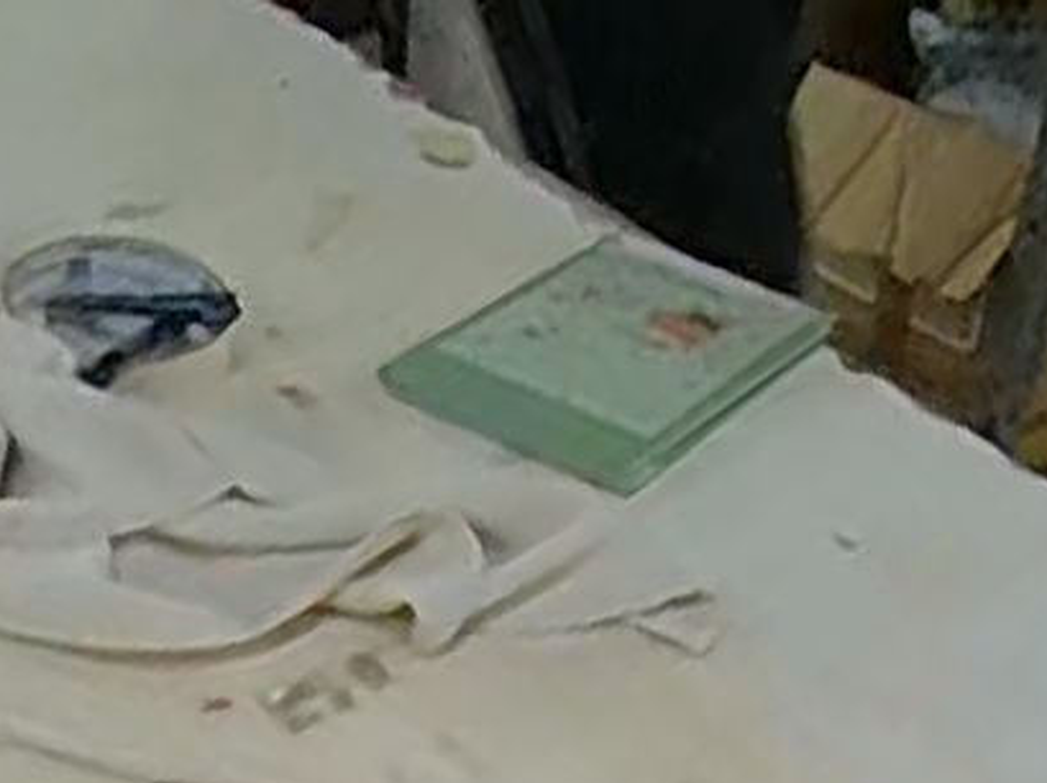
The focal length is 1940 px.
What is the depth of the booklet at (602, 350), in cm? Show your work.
Edges: (379, 375), (829, 321)
Real span ≈ 16.9 cm
Apparent span = √((829 - 379)² + (375 - 321)²) = 453 px
Depth = focal length × real span / apparent span = 1940 × 16.9 / 453 = 72.4 cm
